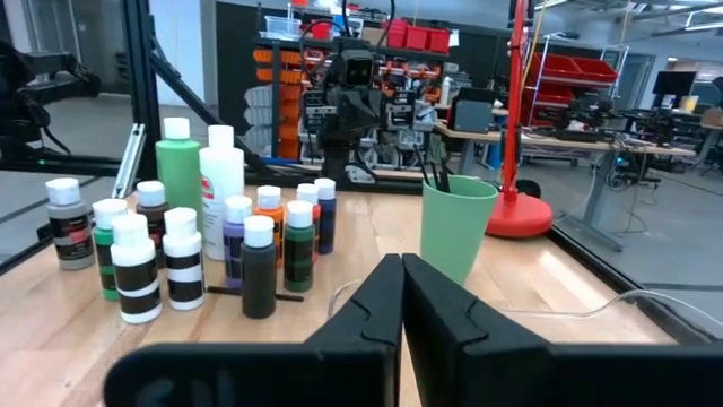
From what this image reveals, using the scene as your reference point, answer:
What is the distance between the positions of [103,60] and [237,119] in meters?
2.561

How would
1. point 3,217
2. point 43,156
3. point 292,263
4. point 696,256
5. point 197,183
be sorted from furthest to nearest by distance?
point 696,256, point 3,217, point 43,156, point 197,183, point 292,263

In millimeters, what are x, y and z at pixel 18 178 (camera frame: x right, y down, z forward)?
(-2690, -217, 2834)

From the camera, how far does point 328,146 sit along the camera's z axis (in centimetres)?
72.3

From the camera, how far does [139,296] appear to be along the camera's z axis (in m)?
0.328

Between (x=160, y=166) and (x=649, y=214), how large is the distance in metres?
4.085

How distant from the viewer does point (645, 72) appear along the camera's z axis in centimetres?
388.4

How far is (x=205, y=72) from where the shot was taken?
4402 mm

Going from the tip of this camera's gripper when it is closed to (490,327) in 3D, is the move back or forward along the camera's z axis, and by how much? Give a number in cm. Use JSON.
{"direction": "back", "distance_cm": 4.6}

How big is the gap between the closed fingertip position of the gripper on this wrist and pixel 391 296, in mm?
33

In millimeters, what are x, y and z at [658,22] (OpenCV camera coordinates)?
(2964, -1852, 3666)

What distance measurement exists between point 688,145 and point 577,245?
10.134 feet

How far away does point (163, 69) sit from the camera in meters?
0.642

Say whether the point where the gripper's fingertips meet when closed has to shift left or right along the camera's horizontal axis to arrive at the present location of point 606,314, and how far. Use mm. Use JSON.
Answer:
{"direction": "right", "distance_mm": 266}

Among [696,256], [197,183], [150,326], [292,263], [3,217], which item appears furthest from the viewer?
[696,256]

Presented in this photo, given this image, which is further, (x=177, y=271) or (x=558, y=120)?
(x=558, y=120)

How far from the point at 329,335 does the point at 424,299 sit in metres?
0.025

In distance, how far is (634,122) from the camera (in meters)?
2.832

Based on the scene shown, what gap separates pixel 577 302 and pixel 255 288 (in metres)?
0.372

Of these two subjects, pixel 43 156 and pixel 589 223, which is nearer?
pixel 43 156

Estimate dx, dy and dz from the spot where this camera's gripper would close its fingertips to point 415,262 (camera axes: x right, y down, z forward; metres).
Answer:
(0.003, -0.003, -0.012)

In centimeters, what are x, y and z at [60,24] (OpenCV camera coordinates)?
(-366.1, -219.0, 439.2)

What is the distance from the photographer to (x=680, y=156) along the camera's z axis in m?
2.584

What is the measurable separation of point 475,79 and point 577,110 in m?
1.410

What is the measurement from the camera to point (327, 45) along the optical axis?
209.7 centimetres

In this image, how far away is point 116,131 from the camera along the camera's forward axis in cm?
351.3

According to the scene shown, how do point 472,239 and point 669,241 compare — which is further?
point 669,241
